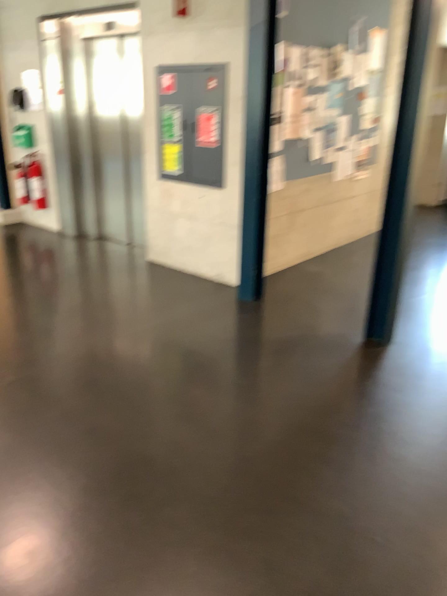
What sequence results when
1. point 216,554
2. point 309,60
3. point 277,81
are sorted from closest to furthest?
point 216,554
point 277,81
point 309,60

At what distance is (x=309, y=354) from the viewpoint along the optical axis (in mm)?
3225

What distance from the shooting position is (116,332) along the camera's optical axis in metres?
3.47

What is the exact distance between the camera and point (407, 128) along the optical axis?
301cm

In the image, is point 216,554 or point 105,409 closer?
point 216,554

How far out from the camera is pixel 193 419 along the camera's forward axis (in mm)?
2553

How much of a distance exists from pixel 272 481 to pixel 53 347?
5.81ft

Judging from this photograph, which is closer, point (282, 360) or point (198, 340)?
point (282, 360)

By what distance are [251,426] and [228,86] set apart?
8.86ft

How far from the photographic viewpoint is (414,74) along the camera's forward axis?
9.60 feet

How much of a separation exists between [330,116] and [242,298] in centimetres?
221

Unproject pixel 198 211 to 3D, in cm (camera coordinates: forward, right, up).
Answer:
(450, -22, 72)

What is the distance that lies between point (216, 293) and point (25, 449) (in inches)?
88.5

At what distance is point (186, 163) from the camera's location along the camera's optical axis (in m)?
4.44

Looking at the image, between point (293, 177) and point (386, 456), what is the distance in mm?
2927

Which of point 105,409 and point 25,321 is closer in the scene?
point 105,409

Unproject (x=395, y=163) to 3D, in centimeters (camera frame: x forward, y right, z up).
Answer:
(310, 108, 80)

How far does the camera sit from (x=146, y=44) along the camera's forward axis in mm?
4430

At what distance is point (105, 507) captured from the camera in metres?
1.98

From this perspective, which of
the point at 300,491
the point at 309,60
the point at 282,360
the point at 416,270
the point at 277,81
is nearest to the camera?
the point at 300,491

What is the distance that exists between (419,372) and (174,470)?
167 centimetres

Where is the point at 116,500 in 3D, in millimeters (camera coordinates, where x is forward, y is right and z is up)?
(2018, -430, -846)

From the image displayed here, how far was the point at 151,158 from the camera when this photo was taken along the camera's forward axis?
15.5 ft
